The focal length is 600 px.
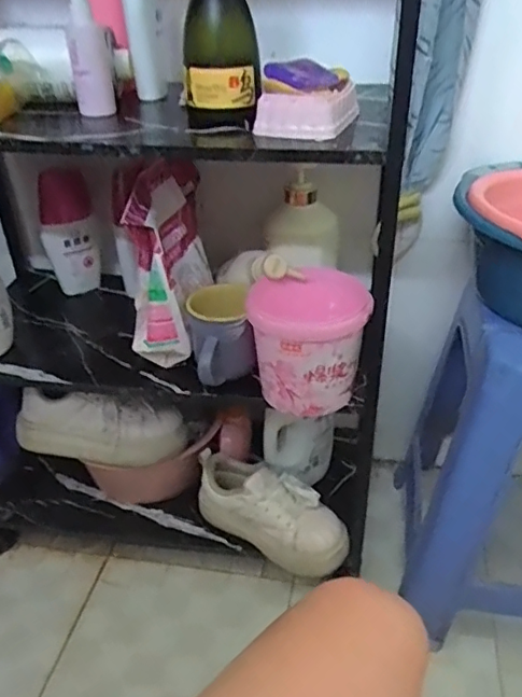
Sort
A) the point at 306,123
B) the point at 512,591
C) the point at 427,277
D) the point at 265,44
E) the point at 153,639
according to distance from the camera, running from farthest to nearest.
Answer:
the point at 427,277, the point at 153,639, the point at 512,591, the point at 265,44, the point at 306,123

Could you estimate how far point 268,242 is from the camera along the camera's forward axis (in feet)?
2.939

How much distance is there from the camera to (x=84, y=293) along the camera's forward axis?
37.75 inches

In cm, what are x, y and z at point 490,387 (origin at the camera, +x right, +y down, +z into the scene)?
(24.6, 4.2, 63.8)

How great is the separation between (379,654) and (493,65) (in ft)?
2.282

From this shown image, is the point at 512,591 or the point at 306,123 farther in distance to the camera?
the point at 512,591

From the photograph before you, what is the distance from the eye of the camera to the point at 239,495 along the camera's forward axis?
82.6cm

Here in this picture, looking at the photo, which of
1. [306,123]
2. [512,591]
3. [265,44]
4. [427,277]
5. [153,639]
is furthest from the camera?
[427,277]

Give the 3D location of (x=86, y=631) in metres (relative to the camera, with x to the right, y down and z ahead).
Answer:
(-0.250, 0.407, 0.852)

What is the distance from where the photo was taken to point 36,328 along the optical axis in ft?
2.868

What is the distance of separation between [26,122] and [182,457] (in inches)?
19.37

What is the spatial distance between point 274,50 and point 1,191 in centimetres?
53.1

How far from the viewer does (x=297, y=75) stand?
0.582m

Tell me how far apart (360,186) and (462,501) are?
16.86 inches

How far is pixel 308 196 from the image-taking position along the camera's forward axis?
0.832 metres

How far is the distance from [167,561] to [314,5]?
0.780m

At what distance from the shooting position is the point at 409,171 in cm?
80.4

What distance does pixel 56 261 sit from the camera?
35.74 inches

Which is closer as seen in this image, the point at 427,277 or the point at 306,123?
the point at 306,123

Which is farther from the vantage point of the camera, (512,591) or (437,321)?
(437,321)

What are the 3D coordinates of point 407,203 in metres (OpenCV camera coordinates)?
(0.202, -0.198, 0.837)

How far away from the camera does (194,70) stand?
634mm

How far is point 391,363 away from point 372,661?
2.229ft
